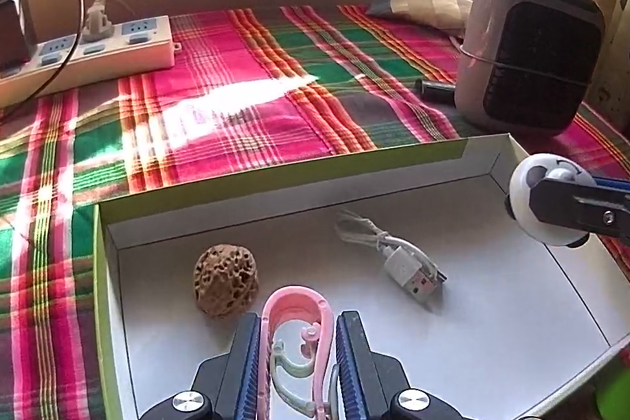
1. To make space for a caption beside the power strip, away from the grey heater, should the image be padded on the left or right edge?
left
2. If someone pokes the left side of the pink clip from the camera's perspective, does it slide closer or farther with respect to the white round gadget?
closer
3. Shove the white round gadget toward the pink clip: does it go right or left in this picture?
left
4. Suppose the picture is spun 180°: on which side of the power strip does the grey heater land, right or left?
left
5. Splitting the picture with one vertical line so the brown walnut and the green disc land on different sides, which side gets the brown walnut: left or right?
left
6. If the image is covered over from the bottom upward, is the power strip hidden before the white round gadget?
no
